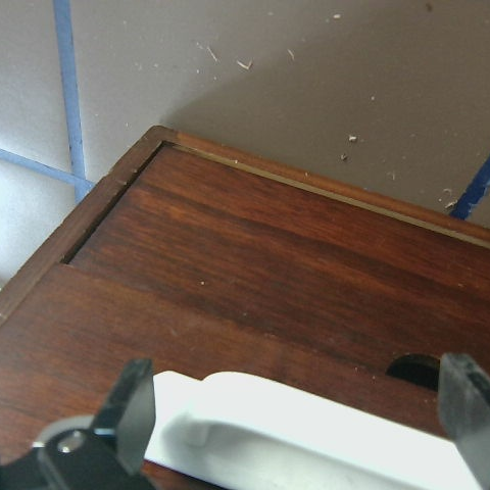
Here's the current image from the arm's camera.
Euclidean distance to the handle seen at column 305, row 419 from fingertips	2.4 centimeters
